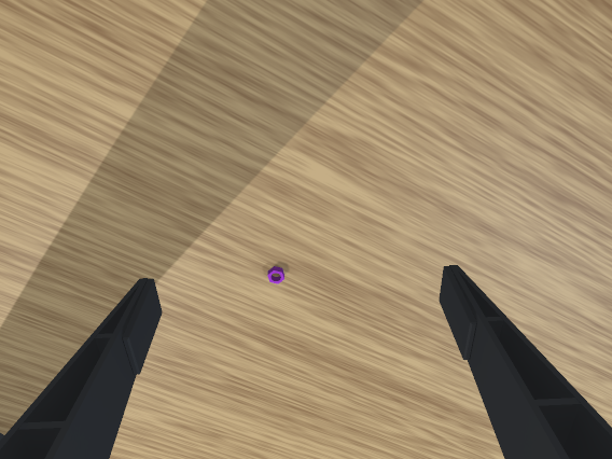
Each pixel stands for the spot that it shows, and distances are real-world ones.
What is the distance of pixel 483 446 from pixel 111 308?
1.037 ft

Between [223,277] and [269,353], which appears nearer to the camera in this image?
[223,277]

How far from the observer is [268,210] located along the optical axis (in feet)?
0.926

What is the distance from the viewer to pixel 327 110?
0.828ft

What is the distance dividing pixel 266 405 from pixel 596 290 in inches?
9.85

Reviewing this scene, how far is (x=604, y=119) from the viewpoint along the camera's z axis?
255 mm

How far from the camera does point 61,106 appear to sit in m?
0.251

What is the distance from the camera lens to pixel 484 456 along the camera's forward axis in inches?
15.65

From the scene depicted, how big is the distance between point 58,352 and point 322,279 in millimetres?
199

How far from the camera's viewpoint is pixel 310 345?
1.100ft

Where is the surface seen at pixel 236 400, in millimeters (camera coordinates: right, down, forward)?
(-54, 132, 363)

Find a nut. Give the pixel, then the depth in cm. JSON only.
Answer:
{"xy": [276, 270], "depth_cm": 29.7}

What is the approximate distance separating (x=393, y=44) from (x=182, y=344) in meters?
0.240

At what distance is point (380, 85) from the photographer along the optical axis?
246mm

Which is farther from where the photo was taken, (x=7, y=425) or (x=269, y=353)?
(x=7, y=425)

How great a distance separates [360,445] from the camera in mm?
390

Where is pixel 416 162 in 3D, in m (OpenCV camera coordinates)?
(0.063, -0.038, 0.267)
